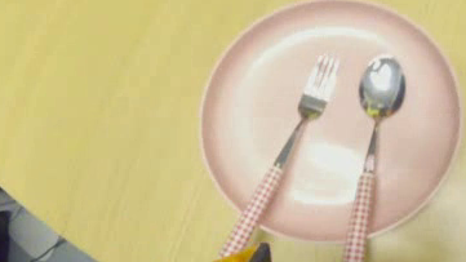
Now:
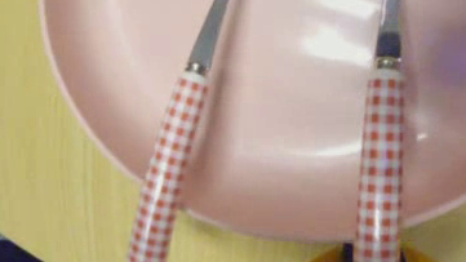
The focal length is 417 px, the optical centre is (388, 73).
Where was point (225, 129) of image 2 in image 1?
[284, 191]
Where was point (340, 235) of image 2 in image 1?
[335, 241]
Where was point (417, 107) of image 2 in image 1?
[375, 192]
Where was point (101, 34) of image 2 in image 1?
[226, 141]
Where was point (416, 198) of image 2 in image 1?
[369, 229]
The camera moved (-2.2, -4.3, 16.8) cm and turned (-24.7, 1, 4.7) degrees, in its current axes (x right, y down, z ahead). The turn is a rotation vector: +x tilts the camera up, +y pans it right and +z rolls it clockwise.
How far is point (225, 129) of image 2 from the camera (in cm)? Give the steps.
Same point in image 1: (284, 191)
Lens distortion: too large to triangulate
Depth by eye: about 13.7 cm
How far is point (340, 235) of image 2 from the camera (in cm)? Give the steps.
Same point in image 1: (335, 241)
Lens distortion: too large to triangulate
Depth by eye: about 11.8 cm
